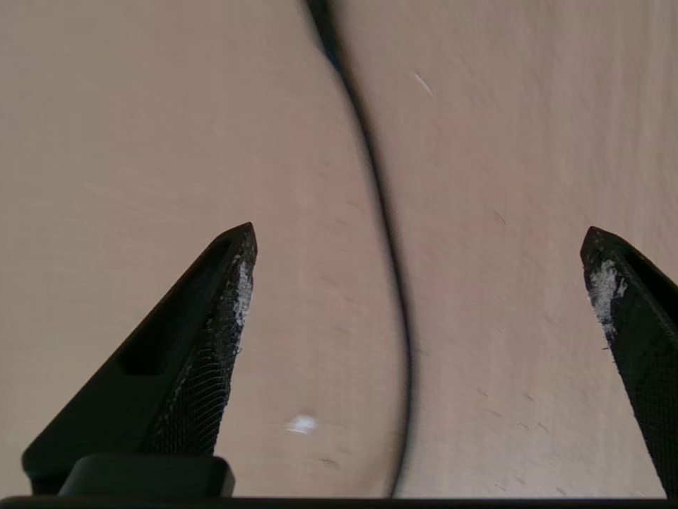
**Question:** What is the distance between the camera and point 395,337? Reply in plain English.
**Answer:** It's roughly 19.5 centimetres from the lens.

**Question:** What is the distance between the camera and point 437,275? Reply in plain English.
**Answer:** It's roughly 18.6 centimetres from the lens.

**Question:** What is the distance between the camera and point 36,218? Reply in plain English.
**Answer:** It's roughly 23.8 centimetres from the lens.

